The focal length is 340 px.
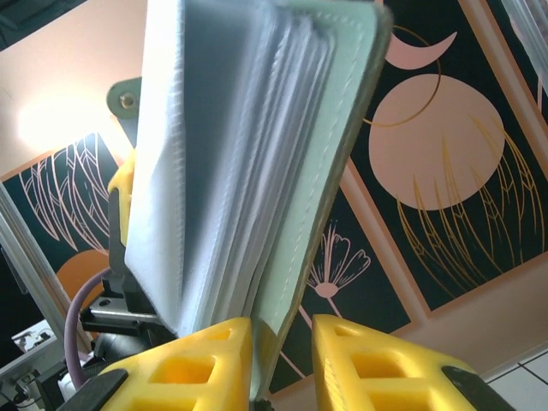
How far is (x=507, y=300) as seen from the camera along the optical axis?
2.102ft

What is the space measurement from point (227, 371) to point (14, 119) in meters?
0.766

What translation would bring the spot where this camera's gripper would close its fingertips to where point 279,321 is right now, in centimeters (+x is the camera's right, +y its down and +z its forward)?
(0.0, -0.3, 0.1)

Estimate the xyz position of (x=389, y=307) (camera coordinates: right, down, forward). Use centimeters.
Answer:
(22.2, 18.9, 64.7)

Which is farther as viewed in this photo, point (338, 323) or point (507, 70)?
point (507, 70)

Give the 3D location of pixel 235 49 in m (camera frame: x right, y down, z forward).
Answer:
(-0.009, -0.039, 0.082)

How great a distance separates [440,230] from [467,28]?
378mm

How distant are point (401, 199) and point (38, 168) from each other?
0.690 m

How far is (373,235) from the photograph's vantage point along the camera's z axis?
64.1 cm

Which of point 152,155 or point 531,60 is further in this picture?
point 531,60

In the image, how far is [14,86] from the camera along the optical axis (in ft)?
2.043

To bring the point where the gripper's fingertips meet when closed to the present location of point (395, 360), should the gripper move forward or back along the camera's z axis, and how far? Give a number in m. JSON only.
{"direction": "back", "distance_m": 0.024}

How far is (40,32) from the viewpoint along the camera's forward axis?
0.614 meters

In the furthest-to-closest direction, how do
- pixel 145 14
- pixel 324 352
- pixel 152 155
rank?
1. pixel 145 14
2. pixel 152 155
3. pixel 324 352

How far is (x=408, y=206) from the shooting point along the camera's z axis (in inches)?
25.12

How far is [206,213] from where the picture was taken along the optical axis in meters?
0.095

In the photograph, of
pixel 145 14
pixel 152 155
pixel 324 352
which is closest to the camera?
pixel 324 352

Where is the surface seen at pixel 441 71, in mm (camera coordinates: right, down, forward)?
(312, -256, 624)

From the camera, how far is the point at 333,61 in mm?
74

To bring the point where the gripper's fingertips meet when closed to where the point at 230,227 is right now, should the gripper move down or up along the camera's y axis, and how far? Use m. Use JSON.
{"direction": "up", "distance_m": 0.029}

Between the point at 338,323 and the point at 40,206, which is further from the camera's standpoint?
the point at 40,206

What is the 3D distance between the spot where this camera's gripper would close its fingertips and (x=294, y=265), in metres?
0.021

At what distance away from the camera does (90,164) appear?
63.4cm

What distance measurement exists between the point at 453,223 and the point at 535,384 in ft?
0.919

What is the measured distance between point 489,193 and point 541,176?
10.2 centimetres

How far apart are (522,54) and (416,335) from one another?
0.562m

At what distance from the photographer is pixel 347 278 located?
64.4 cm
